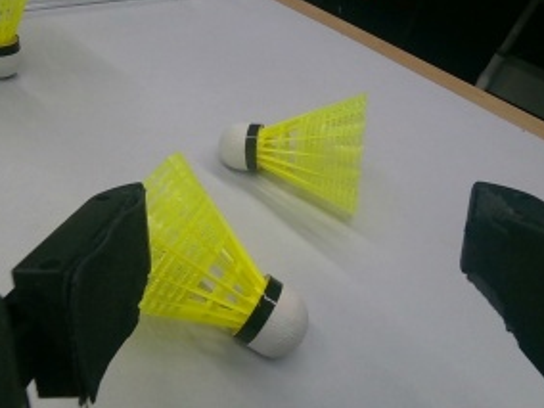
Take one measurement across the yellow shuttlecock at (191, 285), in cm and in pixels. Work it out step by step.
Actual span ≈ 3.8 cm
Edges: (156, 315), (240, 245)
Span in the image = √((240 − 156)² + (315 − 245)²) = 109 px
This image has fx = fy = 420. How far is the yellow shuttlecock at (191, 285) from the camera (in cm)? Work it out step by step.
Distance from the camera = focal length × actual span / span in the image = 420 × 3.8 / 109 = 14.6 cm
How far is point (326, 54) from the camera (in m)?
0.394
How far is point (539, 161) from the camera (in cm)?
33.3
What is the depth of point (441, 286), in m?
0.211
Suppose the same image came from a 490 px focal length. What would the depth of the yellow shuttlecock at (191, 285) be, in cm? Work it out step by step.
Distance from the camera = focal length × actual span / span in the image = 490 × 3.8 / 109 = 17.1 cm
